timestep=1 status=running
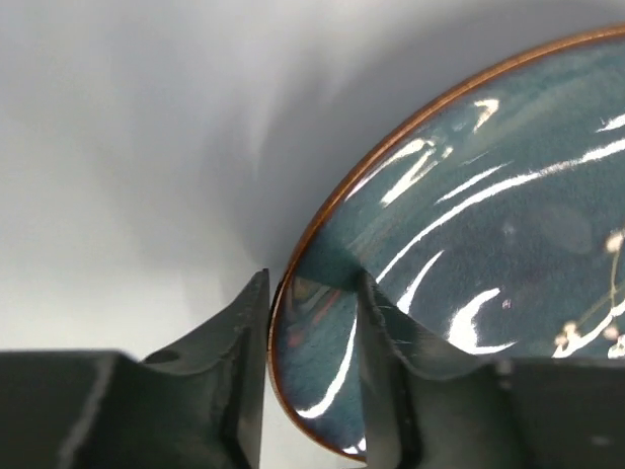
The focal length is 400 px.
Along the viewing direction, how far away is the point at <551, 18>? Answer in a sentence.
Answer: The camera is separated from the point at <551, 18> by 111 millimetres.
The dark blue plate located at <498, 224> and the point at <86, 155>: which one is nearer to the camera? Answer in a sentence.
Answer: Between the point at <86, 155> and the dark blue plate located at <498, 224>, the nearer to the camera turns out to be the point at <86, 155>.
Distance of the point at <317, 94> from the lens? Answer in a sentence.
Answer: The point at <317, 94> is at a depth of 114 millimetres.
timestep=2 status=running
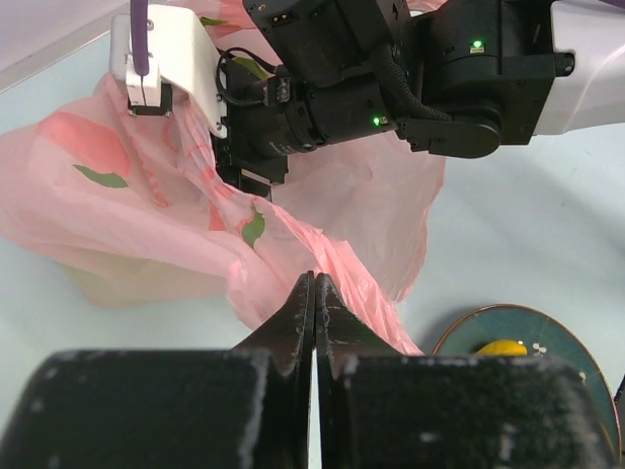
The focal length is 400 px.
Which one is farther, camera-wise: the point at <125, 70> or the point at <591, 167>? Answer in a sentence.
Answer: Seen from the camera, of the point at <125, 70> and the point at <591, 167> the further one is the point at <591, 167>.
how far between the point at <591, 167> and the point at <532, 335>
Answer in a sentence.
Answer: As the crow flies, the point at <591, 167> to the point at <532, 335> is 269 millimetres.
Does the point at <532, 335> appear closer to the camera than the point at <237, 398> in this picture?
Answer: No
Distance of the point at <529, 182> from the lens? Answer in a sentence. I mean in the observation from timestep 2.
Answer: The camera sees the point at <529, 182> at a depth of 483 millimetres.
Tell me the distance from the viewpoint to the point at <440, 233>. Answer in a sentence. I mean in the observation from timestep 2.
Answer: The camera depth at the point at <440, 233> is 437 millimetres.
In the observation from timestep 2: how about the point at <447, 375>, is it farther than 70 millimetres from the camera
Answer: No
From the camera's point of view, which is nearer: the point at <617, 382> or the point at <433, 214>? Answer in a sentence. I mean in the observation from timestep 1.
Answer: Comparing the point at <617, 382> with the point at <433, 214>, the nearer to the camera is the point at <617, 382>.
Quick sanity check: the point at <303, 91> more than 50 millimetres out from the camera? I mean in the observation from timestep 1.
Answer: Yes
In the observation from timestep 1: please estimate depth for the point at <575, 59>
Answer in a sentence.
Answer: The estimated depth of the point at <575, 59> from the camera is 113 millimetres.
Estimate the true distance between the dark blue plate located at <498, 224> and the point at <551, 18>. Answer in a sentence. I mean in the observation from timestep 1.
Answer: Between the dark blue plate located at <498, 224> and the point at <551, 18>, the distance is 67 millimetres.
